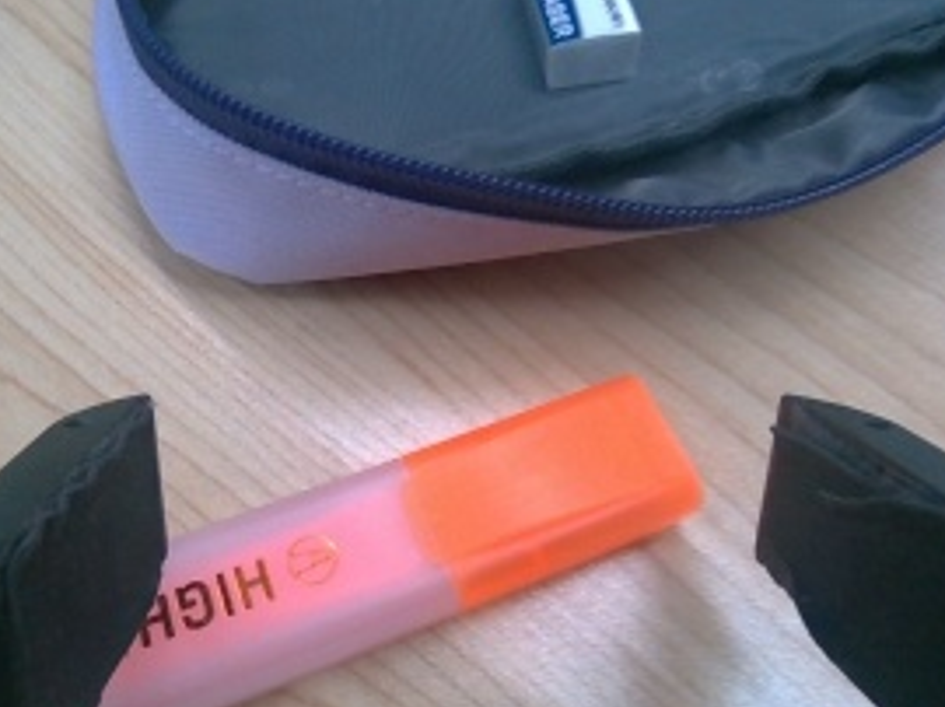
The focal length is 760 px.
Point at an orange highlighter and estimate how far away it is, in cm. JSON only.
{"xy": [309, 579], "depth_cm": 10.4}
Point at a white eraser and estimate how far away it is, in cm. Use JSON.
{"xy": [582, 15], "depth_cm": 14.8}
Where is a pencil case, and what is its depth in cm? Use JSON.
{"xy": [267, 159], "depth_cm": 11.1}
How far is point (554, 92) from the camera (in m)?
0.15
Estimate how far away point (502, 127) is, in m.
0.15
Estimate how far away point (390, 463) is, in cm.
11.4
